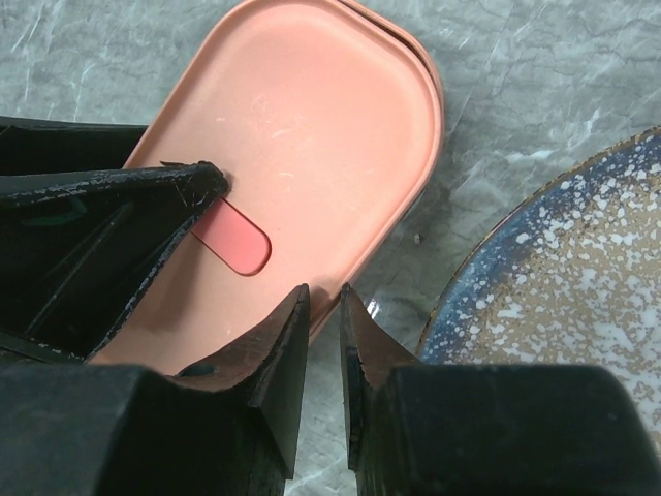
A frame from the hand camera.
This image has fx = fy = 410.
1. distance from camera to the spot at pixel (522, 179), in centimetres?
18.2 centimetres
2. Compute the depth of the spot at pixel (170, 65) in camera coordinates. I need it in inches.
9.2 inches
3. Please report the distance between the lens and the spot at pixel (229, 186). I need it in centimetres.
15.9 centimetres
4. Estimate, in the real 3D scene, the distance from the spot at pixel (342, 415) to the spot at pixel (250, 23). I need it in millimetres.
188 millimetres
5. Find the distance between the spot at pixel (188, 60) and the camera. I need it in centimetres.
23.1 centimetres
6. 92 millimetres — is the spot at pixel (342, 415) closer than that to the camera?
nope
